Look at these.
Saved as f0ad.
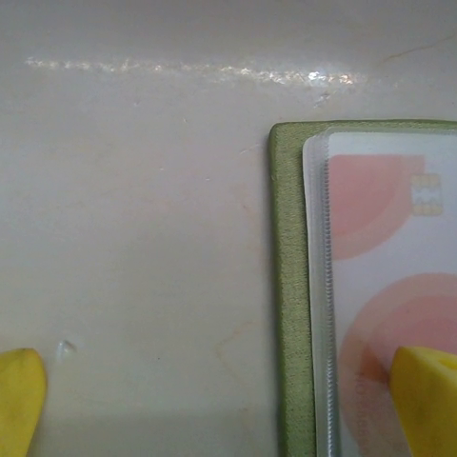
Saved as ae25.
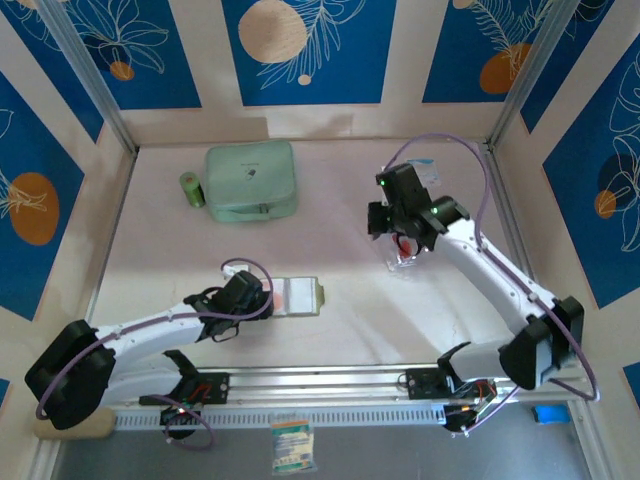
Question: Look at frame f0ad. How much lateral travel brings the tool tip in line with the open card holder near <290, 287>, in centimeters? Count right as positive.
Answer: +2.1

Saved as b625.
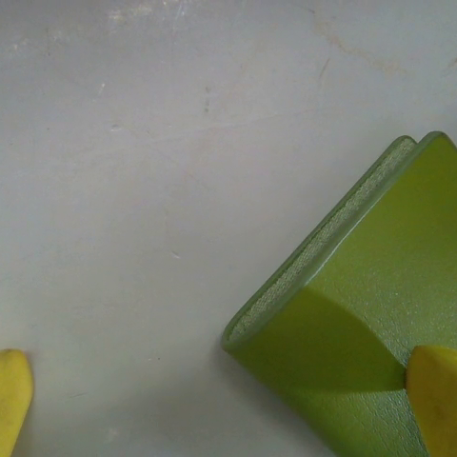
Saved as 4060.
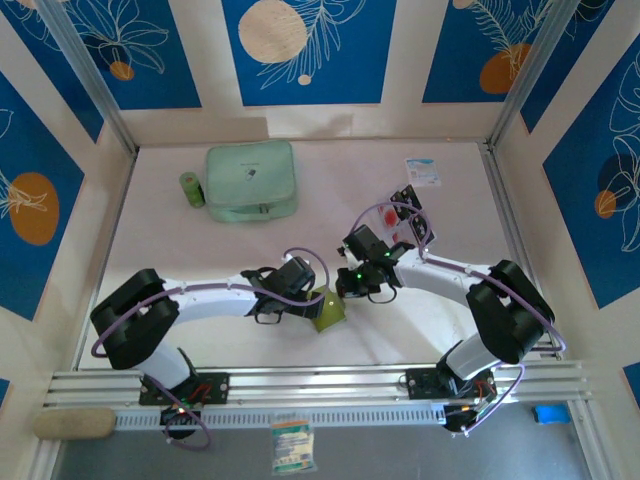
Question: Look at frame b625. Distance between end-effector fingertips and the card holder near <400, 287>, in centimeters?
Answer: 4.9

